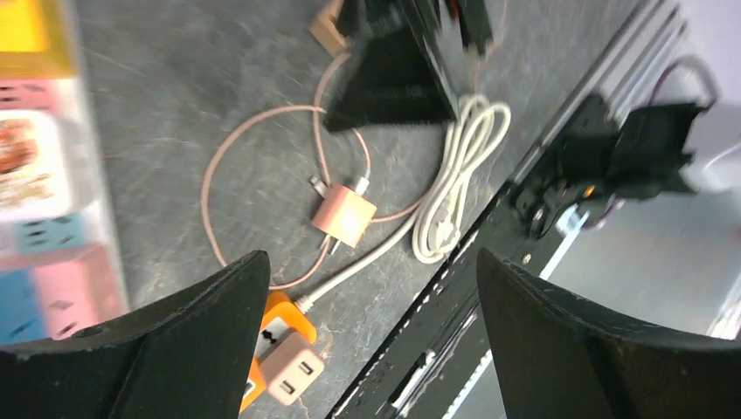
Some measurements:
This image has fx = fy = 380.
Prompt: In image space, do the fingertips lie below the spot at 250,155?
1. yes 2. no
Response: 1.

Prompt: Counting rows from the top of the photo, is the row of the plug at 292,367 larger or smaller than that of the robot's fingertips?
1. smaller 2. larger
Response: 2.

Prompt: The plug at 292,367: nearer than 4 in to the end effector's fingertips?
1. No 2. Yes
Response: 1.

